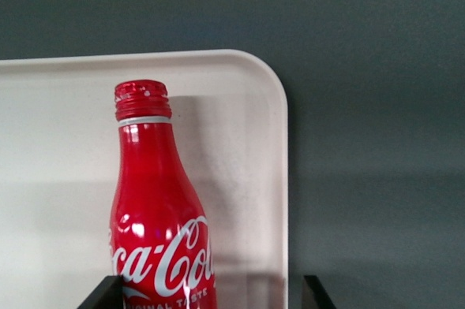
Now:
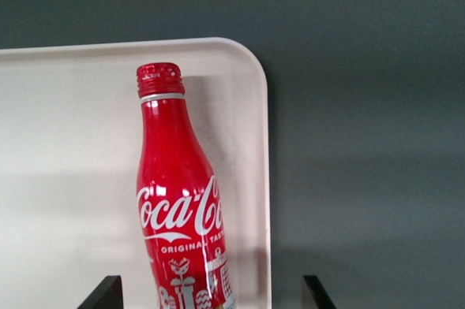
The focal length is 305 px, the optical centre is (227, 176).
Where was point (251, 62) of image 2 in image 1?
[269, 79]
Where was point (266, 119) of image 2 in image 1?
[285, 145]
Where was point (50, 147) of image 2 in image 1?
[33, 172]
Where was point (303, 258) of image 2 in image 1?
hidden
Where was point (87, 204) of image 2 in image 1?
[72, 240]
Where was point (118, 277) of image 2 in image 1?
on the gripper
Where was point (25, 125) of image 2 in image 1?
[5, 146]
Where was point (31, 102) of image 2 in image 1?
[14, 121]
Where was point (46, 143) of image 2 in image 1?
[28, 168]
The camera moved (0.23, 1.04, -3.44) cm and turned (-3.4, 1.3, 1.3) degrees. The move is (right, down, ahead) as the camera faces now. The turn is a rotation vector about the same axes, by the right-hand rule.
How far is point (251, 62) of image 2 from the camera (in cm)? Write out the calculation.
Same point in image 1: (269, 79)
Lens distortion: small
With the camera's turn undone = (269, 79) rotated by (3.4, -1.3, -1.3) degrees = (260, 58)
Parallax in x = 260 - 251 = 9 px, too small to triangulate
Estimated depth ~ 20.5 cm
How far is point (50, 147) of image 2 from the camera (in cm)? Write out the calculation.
Same point in image 1: (33, 172)
Lens distortion: small
With the camera's turn undone = (33, 172) rotated by (3.4, -1.3, -1.3) degrees = (22, 158)
Parallax in x = 22 - 50 = -28 px
Pixels from centre = 22 - 227 = -205 px
Depth = (focal length * move right - pixels from centre * move ahead) / parallax = (305 * 0.23 - (-205) * (-3.44)) / (-28) = (70.15 - 705.2) / (-28) = -635.05 / (-28) = 22.7 cm
